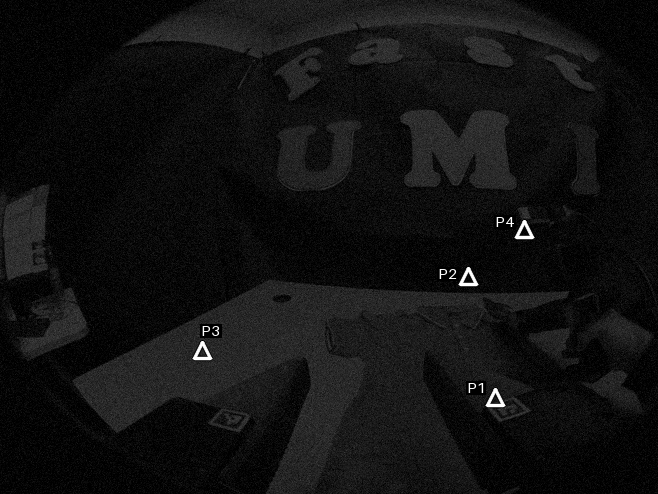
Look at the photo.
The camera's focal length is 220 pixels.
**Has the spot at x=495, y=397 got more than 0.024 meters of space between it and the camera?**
Yes

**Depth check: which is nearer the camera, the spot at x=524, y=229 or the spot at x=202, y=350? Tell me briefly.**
The spot at x=202, y=350 is closer.

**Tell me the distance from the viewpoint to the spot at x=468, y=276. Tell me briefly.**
0.56 meters from the camera.

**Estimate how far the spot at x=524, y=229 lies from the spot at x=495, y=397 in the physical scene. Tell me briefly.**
Roughly 0.66 meters.

